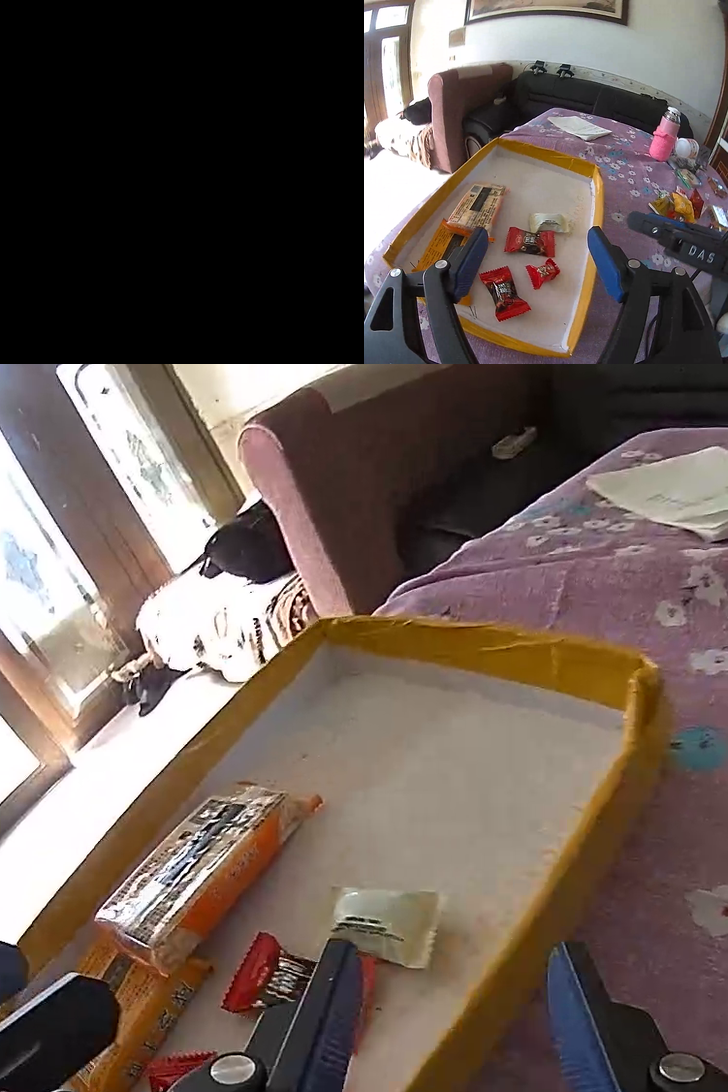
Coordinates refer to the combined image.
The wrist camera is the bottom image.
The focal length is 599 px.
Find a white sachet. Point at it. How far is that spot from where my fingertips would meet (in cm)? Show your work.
Where the fingertips would meet: at (456, 967), depth ~ 12.9 cm
White sachet: at (382, 911), depth ~ 22.2 cm
Ahead = object depth - fingertip depth = 22.2 - 12.9 = 9.3 cm
Right of the fingertips ~ -2.7 cm
Down from the fingertips ~ 0.5 cm
Straight-line distance = sqrt(ahead**2 + right**2 + down**2) = sqrt(9.3**2 + (-2.7)**2 + 0.5**2) = 9.7 cm
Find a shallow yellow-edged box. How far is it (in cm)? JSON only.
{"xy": [640, 726], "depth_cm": 21.5}
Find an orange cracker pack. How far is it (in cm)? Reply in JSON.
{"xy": [193, 876], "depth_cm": 24.9}
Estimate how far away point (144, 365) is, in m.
2.228
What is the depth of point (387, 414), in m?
1.193
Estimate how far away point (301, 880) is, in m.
0.271
